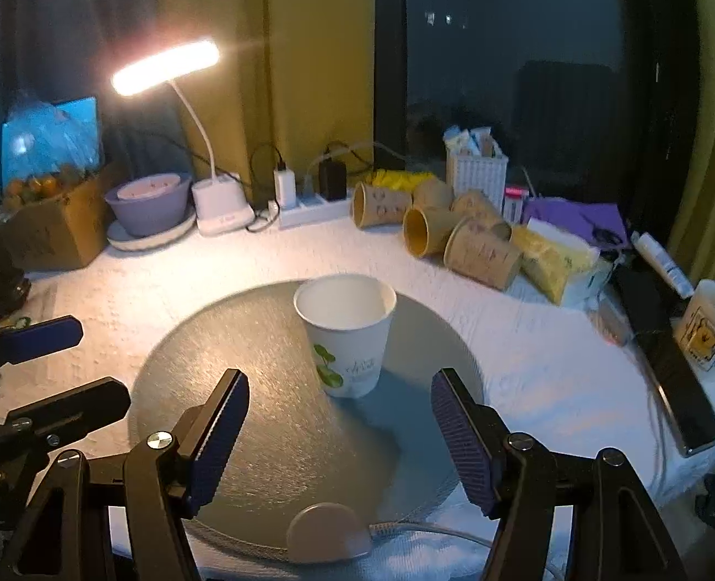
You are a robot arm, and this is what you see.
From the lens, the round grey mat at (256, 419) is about 23.7cm away.
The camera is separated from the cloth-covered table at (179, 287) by 39.2cm.
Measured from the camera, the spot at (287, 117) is 51.1cm away.
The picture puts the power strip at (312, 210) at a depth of 54.7cm.
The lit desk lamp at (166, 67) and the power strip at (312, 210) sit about 32.7cm from each other.
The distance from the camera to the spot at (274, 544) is 15.8cm.
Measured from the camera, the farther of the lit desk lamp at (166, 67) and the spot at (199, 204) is the spot at (199, 204).
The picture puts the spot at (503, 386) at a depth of 26.5cm.
